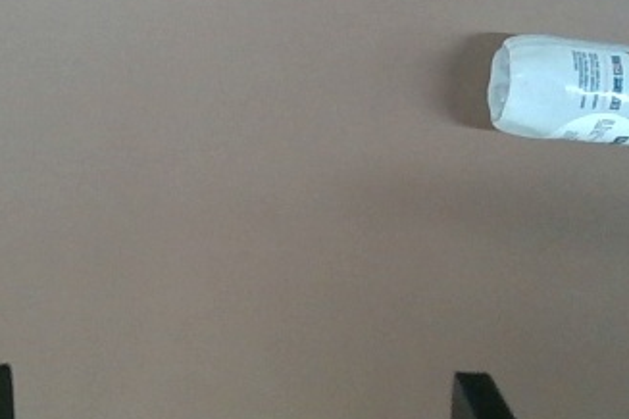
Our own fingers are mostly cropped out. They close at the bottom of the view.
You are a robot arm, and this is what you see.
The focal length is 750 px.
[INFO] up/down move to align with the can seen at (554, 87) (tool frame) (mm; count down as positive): -63
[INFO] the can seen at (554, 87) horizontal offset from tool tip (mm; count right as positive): 198
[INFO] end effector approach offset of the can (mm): 355
